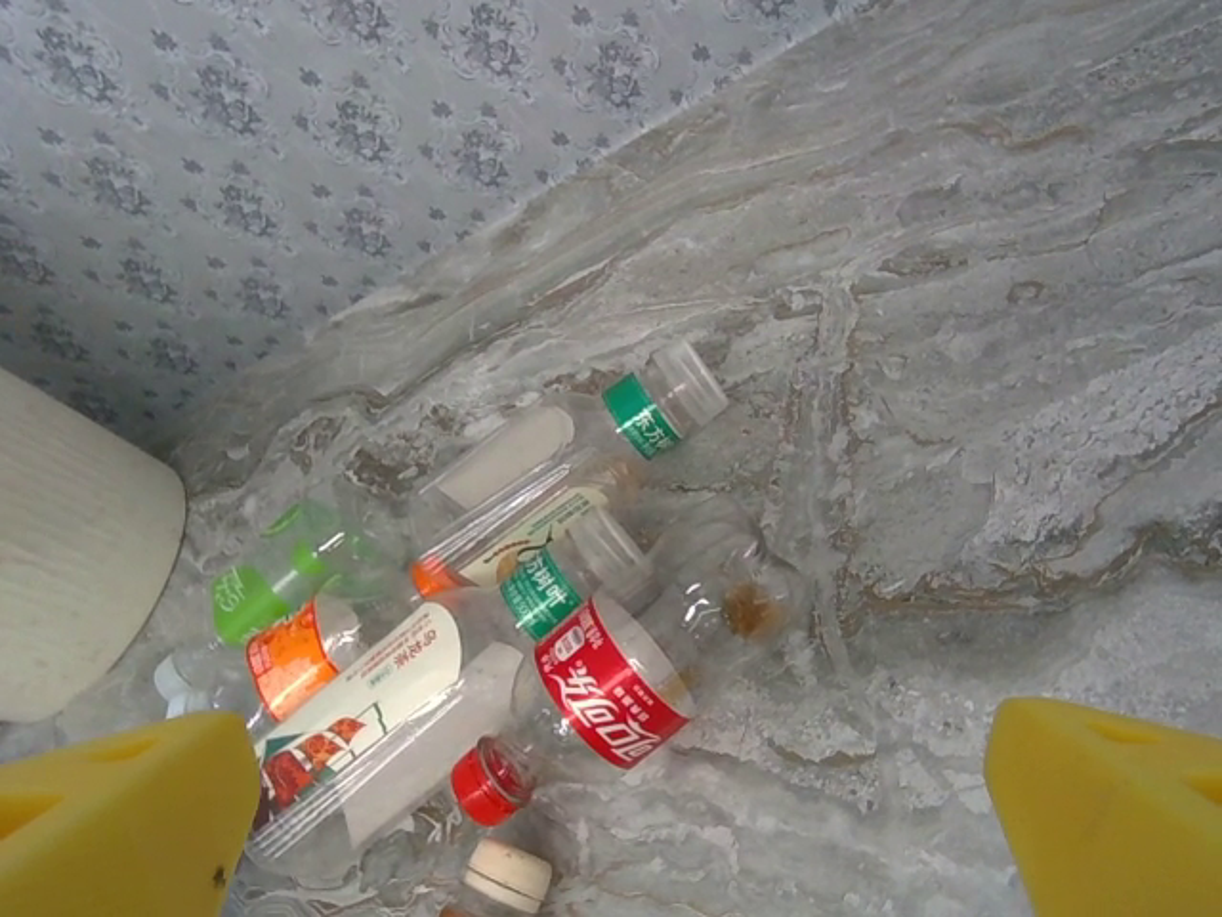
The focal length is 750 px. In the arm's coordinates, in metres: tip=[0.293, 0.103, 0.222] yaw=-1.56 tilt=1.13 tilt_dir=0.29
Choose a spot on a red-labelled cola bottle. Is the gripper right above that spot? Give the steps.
Red-labelled cola bottle: pixel (611, 698)
Spot straight below the gripper: (944, 883)
Error right in the image ≈ -0.087 m
Error up in the image ≈ 0.060 m
Image right, in the arm's axes = (cos(yaw), sin(yaw)) = (cos(-1.56), sin(-1.56)) = (0.011, -1.000)
Image up, in the arm's axes = (-sin(yaw), cos(yaw)) = (1.000, 0.011)
Move = error right * image right + error up * image up = -0.087 * (0.011, -1.000) + 0.060 * (1.000, 0.011) = (0.059, 0.088) m
Target = tip + move = (0.293, 0.103) + (0.059, 0.088) = (0.352, 0.191) m
Distance to move = sqrt(0.059^2 + 0.088^2) = 0.106 m
Lined up (within 0.02 m)? 0.106 >= 0.02, so no
